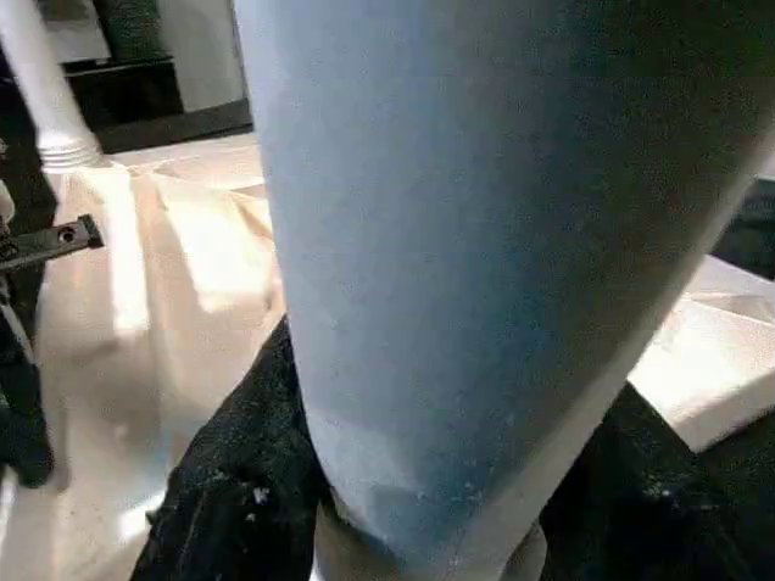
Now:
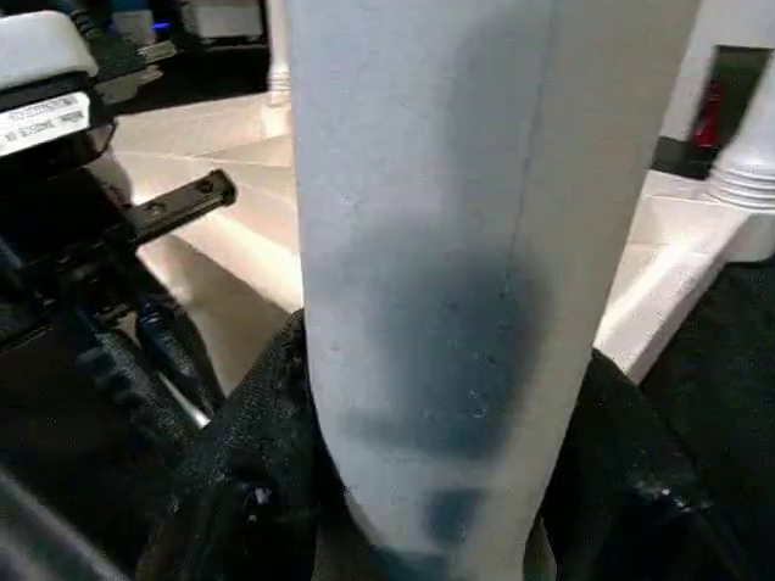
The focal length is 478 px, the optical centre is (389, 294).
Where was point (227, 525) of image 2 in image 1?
on the gripper
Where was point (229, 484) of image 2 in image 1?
on the gripper
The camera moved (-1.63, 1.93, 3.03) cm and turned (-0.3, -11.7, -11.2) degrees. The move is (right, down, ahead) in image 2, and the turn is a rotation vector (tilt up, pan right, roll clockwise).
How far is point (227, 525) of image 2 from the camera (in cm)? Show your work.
Same point in image 1: it moves with the camera, so can't triangulate
Depth by eye ≈ 5.7 cm
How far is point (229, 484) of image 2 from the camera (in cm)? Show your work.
Same point in image 1: it moves with the camera, so can't triangulate
Depth by eye ≈ 6.0 cm
